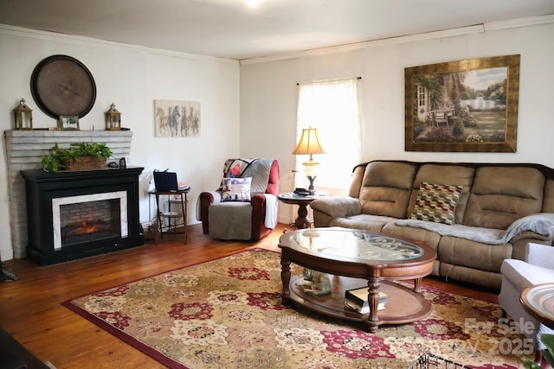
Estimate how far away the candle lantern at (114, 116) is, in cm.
533.2
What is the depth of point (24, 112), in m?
4.604
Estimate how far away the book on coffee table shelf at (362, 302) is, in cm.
318.4
